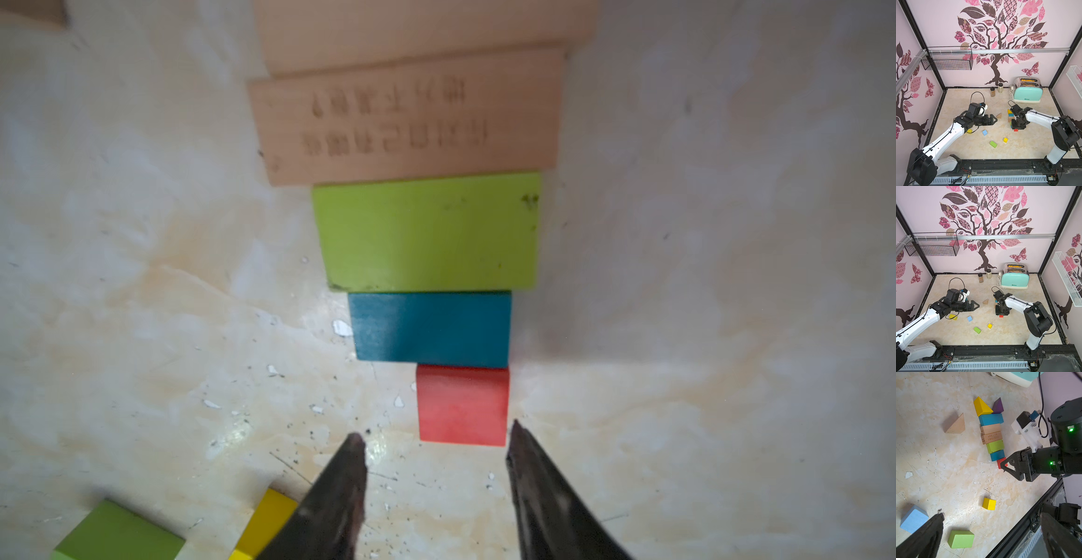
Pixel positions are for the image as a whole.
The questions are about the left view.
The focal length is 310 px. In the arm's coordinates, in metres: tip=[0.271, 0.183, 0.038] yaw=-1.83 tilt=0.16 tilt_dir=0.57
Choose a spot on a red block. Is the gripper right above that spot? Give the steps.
Red block: pixel (463, 405)
Spot straight below the gripper: (445, 414)
Gap right in the picture: about 0.006 m
Gap up in the picture: about 0.004 m
Picture right, in the arm's axes = (cos(yaw), sin(yaw)) = (cos(-1.83), sin(-1.83)) = (-0.256, -0.967)
Picture up, in the arm's axes = (-sin(yaw), cos(yaw)) = (0.967, -0.256)
Move = gap right * picture right + gap up * picture up = 0.006 * (-0.256, -0.967) + 0.004 * (0.967, -0.256) = (0.002, -0.007) m
Goal = tip + move = (0.271, 0.183) + (0.002, -0.007) = (0.273, 0.176) m
Length of the move = sqrt(0.002^2 + (-0.007)^2) = 0.007 m
Lined up (within 0.02 m)? 0.007 < 0.02, so yes
